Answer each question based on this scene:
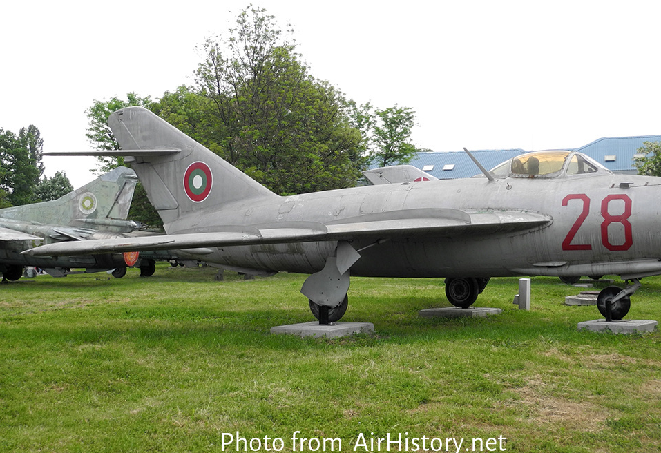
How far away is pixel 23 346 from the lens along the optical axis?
309 inches

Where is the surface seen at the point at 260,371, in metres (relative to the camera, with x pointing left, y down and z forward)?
(0.74, 1.55, 6.49)

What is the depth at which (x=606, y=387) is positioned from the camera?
17.8ft

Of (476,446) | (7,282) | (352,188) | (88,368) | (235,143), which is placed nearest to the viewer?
(476,446)

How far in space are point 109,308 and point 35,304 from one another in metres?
2.31

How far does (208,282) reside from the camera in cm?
2129

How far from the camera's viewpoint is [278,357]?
290 inches

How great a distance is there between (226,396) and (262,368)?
1221mm

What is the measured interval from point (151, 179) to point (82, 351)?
5.22 metres

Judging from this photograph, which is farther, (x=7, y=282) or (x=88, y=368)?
(x=7, y=282)

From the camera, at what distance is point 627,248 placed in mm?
7872

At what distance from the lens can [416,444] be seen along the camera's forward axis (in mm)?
4192

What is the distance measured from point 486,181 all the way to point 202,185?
18.0ft

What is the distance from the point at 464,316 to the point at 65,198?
16648 mm

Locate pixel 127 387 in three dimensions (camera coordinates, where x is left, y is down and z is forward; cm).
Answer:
(202, 160, 613)

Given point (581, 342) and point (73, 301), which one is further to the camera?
point (73, 301)

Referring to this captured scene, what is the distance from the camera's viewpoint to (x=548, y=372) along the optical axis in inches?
237

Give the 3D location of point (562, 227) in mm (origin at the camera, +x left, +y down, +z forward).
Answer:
(-3227, 14, 8202)

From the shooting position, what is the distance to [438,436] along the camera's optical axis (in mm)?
4331

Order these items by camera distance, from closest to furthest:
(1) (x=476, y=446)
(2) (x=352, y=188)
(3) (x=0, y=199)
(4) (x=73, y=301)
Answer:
(1) (x=476, y=446) < (2) (x=352, y=188) < (4) (x=73, y=301) < (3) (x=0, y=199)

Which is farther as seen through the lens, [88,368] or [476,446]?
[88,368]

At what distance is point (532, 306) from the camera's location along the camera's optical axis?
12240mm

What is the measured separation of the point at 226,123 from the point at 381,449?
24.4m
